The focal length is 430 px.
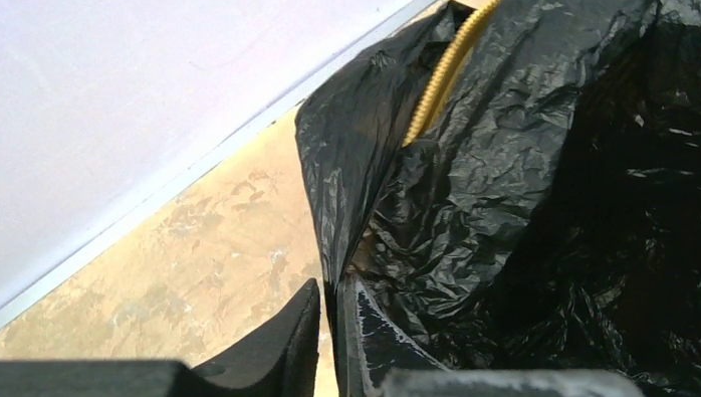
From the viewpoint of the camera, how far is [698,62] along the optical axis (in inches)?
8.19

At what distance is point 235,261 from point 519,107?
0.383 meters

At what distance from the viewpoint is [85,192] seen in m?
0.481

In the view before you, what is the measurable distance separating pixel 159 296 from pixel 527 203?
0.434 meters

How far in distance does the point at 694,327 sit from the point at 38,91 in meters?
0.515

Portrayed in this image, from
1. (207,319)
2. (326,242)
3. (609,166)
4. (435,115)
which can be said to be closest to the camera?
(326,242)

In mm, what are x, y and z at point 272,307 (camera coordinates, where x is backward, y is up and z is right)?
(-462, -117, -84)

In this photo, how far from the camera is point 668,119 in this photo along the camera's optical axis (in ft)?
0.776

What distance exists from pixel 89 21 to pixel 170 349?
12.65 inches

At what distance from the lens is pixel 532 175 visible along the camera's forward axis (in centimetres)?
16.9

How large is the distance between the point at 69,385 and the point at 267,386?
34 mm

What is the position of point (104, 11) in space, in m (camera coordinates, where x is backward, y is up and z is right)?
(-0.368, 0.157, -0.207)

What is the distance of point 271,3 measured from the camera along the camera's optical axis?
478mm

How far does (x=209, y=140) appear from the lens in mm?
550

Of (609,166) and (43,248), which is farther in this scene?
(43,248)

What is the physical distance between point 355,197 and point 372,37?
19.57 inches

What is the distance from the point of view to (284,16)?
1.651 feet

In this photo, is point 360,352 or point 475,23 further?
point 475,23

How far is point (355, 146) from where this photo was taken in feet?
0.535

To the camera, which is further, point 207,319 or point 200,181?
point 200,181

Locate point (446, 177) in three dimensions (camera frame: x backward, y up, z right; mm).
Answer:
(-173, 8, 39)

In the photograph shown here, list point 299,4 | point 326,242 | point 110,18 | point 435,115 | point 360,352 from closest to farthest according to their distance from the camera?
point 360,352, point 326,242, point 435,115, point 110,18, point 299,4

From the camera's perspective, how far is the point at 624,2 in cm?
18.8
